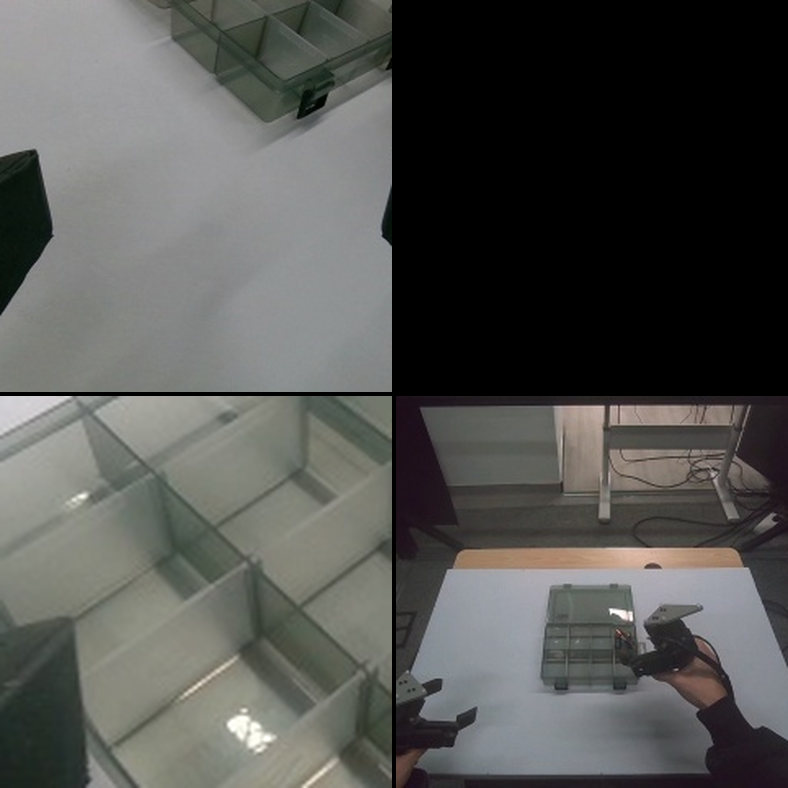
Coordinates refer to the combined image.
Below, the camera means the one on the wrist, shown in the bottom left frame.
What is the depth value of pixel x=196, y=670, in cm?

Maybe 22.8 centimeters.

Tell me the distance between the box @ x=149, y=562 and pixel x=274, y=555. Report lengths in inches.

2.4 inches

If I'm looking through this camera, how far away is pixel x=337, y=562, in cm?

Pixel x=337, y=562 sits about 24.1 centimeters away.

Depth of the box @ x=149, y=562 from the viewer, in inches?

Looks like 10.3 inches.

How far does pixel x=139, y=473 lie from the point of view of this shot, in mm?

It's about 245 millimeters away.

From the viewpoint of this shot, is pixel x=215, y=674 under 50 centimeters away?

Yes

